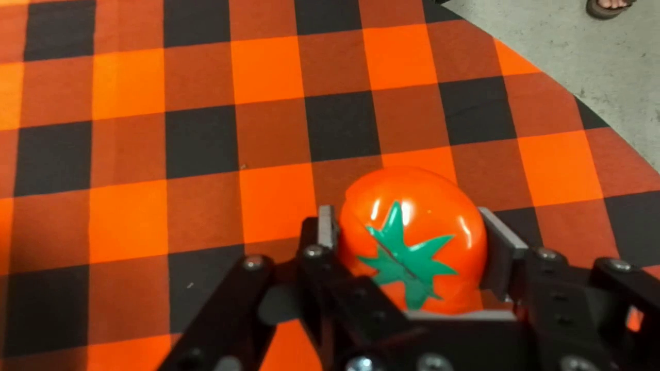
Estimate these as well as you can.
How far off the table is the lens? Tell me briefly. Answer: It's 0.206 m up.
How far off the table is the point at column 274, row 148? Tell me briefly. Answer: Its height is 0.000 m.
